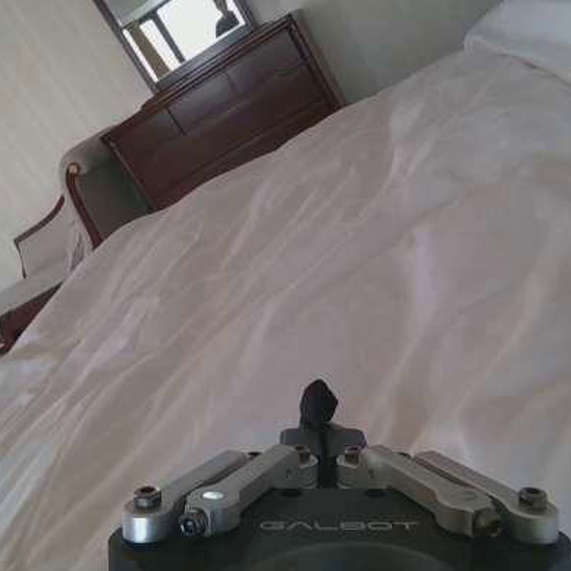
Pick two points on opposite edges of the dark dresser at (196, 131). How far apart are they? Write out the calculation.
Real span ≈ 111.7 cm
Edge pixels: (130, 174), (314, 57)
Span in pixels = √((314 − 130)² + (174 − 57)²) = 218 px
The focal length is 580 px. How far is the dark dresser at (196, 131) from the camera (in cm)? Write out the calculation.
Depth = focal length × real span ÷ span in pixels = 580 × 111.7 ÷ 218 = 297.2 cm
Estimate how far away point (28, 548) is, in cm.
48.4
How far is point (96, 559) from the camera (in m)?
0.420
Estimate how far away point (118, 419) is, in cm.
58.6
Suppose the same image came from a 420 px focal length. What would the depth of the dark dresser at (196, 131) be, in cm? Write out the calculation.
Depth = focal length × real span ÷ span in pixels = 420 × 111.7 ÷ 218 = 215.2 cm
